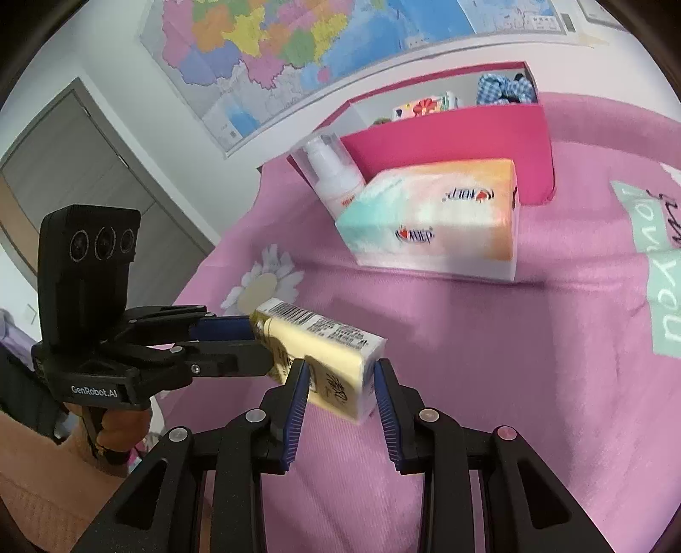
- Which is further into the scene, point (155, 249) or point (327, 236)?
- Point (155, 249)
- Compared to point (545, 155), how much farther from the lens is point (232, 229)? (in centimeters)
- 41.4 centimetres
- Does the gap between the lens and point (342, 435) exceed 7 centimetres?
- Yes
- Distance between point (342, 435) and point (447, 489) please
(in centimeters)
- 10.9 centimetres
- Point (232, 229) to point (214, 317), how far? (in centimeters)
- 45.0 centimetres
